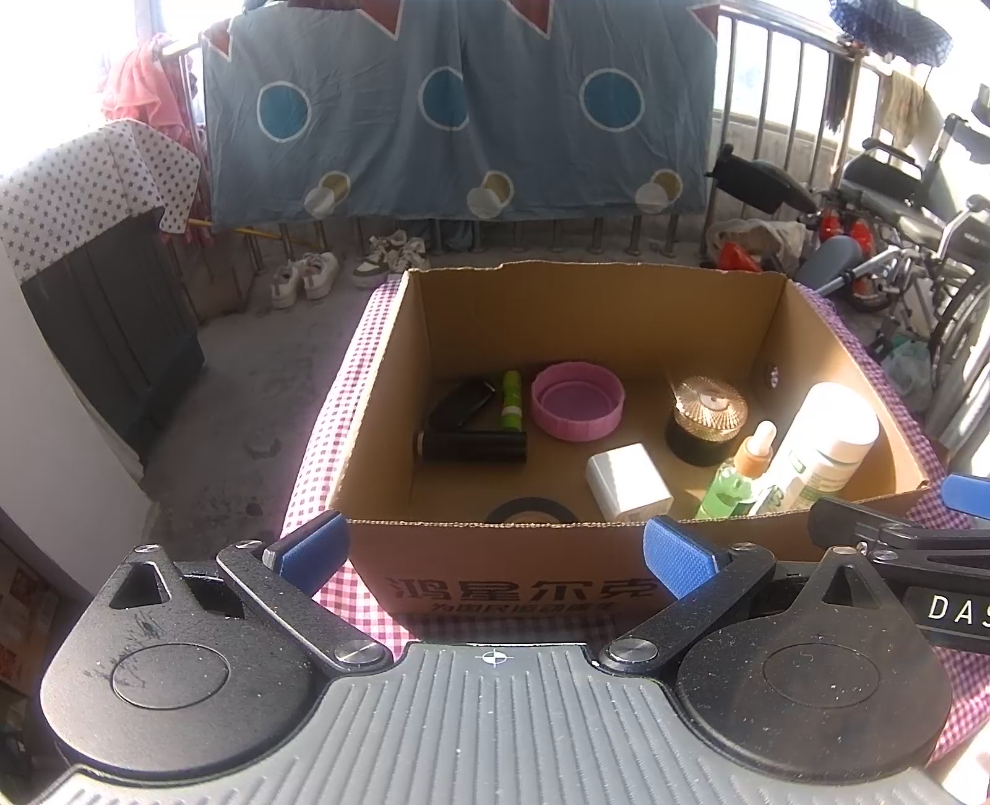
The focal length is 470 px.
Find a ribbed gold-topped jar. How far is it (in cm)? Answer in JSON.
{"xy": [709, 417], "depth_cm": 29.2}
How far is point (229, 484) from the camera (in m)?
0.869
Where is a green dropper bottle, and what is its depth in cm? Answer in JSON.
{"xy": [740, 480], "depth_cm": 23.2}
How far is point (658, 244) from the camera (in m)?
1.563
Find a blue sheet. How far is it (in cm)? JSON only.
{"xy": [458, 118], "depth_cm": 120.6}
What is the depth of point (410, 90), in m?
1.139
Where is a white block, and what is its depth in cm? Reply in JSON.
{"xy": [627, 482], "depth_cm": 27.5}
